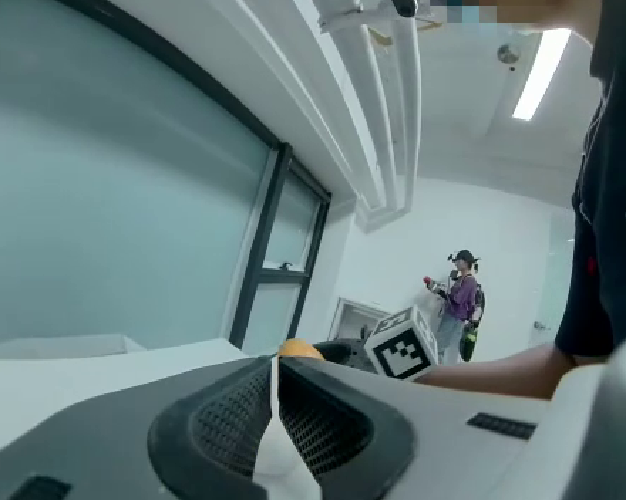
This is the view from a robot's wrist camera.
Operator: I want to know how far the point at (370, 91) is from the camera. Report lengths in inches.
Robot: 39.6 inches
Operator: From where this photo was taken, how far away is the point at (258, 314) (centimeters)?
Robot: 166.0 centimeters
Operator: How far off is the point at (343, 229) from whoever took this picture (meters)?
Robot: 2.164 meters
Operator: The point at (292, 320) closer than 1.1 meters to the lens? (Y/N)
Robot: N
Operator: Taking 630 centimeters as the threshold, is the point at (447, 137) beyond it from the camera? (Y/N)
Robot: N
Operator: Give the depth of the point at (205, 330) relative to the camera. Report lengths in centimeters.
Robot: 116.8 centimeters
